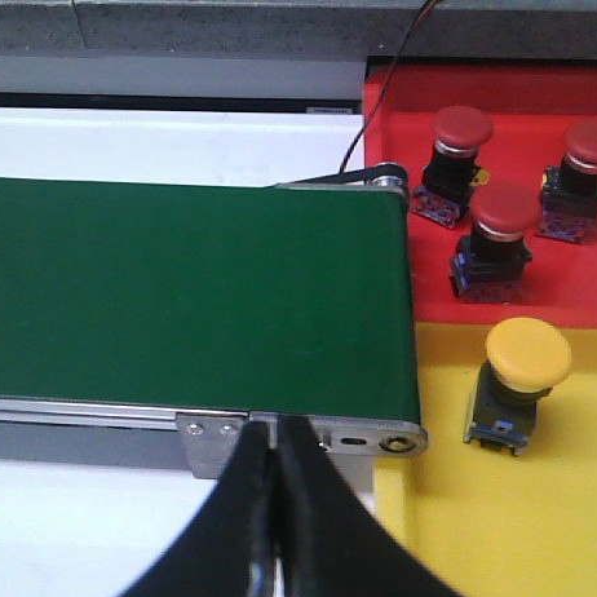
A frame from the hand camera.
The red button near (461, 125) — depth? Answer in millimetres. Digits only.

396

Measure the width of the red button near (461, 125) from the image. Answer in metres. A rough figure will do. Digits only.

0.04

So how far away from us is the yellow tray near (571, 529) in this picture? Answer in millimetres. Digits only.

315

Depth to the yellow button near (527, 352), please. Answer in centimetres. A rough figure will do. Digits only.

29

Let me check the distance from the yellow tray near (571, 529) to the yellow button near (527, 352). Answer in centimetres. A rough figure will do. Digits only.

10

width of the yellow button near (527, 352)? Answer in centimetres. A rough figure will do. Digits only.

4

